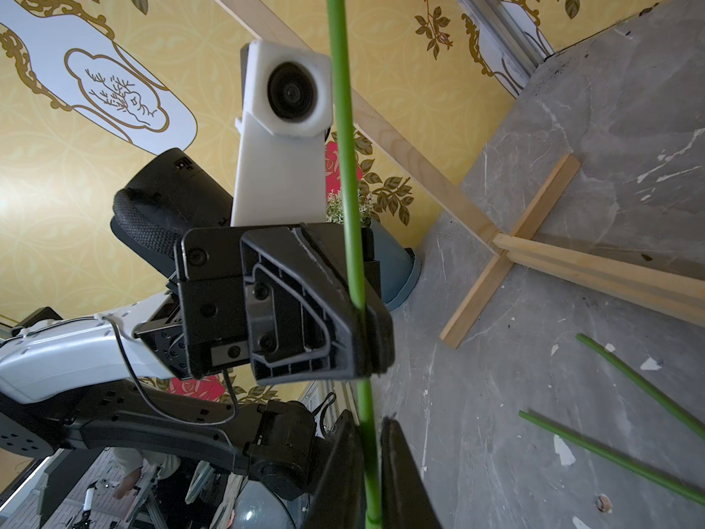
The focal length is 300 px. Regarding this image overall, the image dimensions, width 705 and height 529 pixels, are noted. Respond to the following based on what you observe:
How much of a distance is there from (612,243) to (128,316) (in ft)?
1.498

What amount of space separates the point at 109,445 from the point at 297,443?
0.701ft

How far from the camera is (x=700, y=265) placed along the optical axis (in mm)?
214

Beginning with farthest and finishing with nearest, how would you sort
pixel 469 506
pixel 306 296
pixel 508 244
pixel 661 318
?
pixel 508 244 > pixel 469 506 > pixel 661 318 > pixel 306 296

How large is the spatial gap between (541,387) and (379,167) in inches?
18.84

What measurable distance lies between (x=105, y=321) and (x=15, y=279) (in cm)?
49.8

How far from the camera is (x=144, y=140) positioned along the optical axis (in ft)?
1.813

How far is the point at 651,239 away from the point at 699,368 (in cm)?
11.3

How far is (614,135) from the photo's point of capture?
34.4 centimetres

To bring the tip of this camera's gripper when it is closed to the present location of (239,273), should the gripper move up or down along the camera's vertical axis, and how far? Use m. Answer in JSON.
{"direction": "up", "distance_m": 0.047}

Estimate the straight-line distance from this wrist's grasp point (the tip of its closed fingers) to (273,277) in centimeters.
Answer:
6.4

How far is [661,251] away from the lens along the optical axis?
24.1cm

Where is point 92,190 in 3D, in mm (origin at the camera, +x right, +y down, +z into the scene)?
(-469, -125, 559)

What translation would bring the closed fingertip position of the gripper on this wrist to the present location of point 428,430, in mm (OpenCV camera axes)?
(86, 131, 252)

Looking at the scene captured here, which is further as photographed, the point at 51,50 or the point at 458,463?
the point at 51,50

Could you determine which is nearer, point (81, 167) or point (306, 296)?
point (306, 296)

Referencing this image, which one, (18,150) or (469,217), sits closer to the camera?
(469,217)

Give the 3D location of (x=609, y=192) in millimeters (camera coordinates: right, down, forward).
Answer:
(277, -73, 311)

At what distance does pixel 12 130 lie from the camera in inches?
20.48

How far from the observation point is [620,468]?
0.194 metres

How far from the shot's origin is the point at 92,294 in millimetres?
601

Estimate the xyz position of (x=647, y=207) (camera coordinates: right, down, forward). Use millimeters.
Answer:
(278, -50, 269)

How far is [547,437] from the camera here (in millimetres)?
240

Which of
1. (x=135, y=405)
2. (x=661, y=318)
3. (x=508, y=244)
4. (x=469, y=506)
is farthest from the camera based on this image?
(x=135, y=405)

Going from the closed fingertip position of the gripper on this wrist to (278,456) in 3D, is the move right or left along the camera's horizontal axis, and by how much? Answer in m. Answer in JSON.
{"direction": "left", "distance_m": 0.089}

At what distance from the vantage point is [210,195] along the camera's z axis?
192 millimetres

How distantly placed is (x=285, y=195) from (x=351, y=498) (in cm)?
11.9
